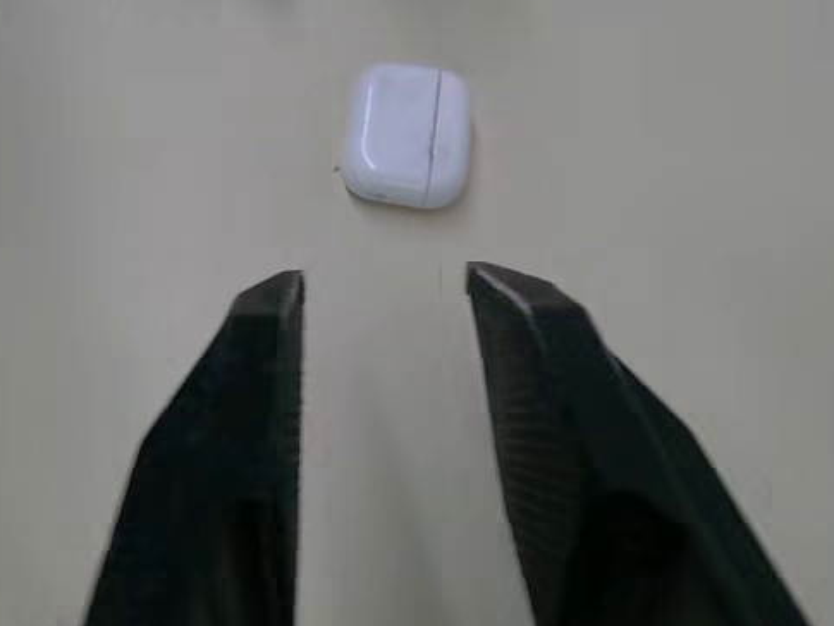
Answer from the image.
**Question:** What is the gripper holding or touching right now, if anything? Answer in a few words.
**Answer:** Nothing, it is empty.

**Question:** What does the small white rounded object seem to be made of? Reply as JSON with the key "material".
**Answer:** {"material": "plastic"}

**Question:** Judging by the image, how wide do you think the case near <408, 135> is? Tell me briefly.
**Answer:** Close to 0.044 metres.

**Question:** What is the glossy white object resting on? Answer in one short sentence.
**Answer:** The glossy white object is on a plain, pale surface.

